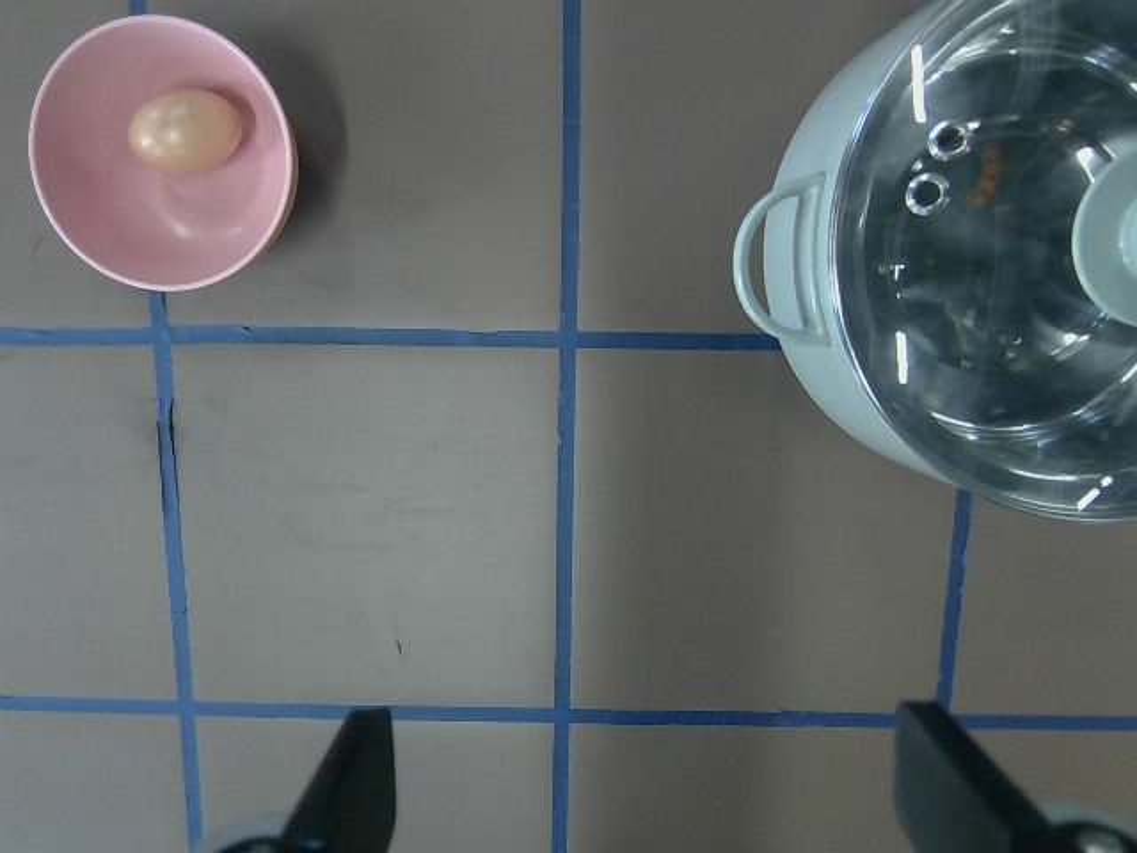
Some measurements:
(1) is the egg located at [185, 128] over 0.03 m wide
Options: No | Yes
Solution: Yes
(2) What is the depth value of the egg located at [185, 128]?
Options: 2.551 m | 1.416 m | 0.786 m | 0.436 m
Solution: 0.436 m
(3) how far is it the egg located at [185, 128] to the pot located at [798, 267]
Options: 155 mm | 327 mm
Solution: 327 mm
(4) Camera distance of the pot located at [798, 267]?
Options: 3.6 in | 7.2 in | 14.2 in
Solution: 14.2 in
